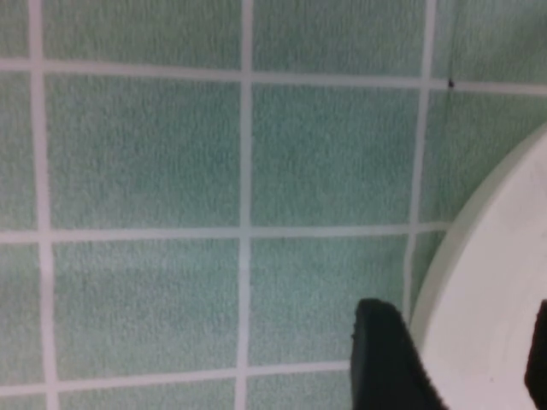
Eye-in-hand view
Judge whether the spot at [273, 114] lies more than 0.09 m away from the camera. Yes
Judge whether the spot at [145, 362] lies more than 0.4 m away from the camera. No
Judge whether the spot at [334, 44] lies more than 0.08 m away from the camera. Yes
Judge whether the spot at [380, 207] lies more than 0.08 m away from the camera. Yes
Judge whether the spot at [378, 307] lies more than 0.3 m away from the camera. No
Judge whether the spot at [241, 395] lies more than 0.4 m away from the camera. No
